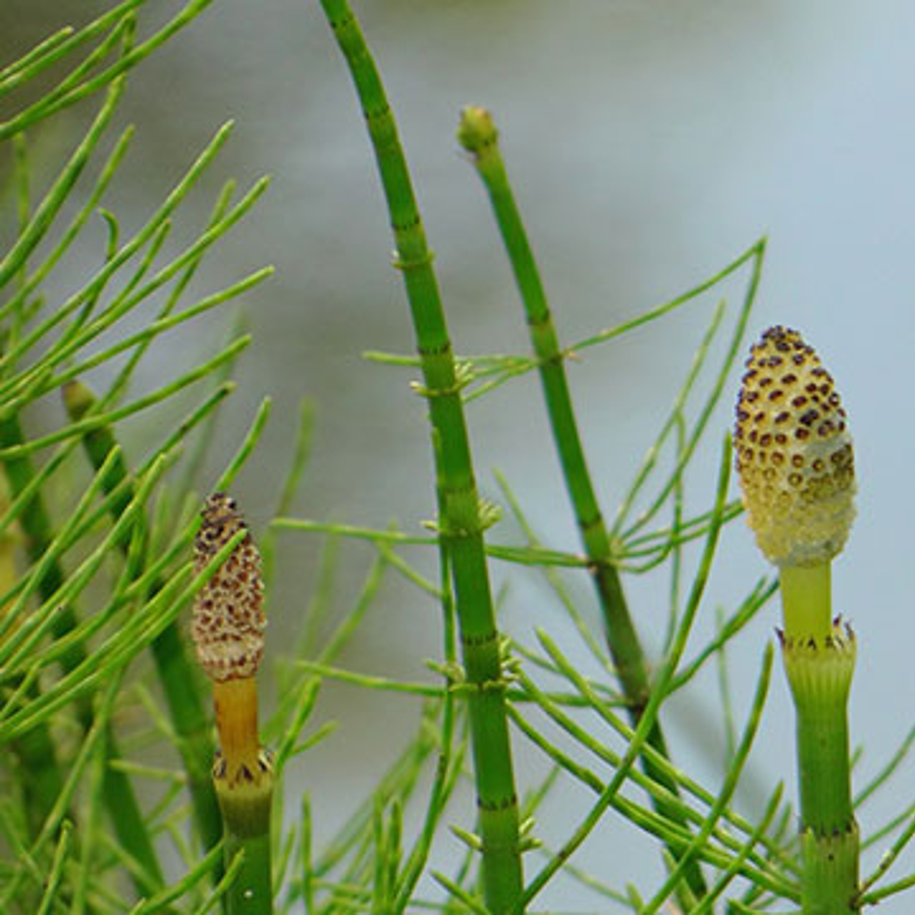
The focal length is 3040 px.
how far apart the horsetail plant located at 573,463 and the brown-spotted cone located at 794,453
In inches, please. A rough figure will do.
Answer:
I'd say 3 inches.
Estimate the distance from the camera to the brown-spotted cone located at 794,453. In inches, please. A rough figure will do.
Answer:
Roughly 10 inches.
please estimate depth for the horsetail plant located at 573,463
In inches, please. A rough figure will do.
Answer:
About 12 inches.
